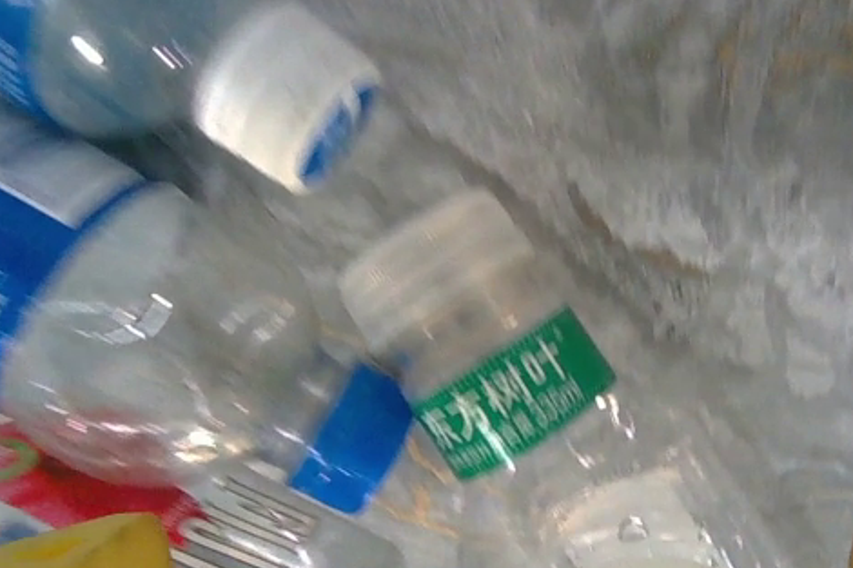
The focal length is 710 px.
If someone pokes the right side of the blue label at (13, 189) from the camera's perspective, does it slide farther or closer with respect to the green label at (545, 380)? farther
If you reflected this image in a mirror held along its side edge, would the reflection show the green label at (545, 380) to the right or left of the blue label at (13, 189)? left
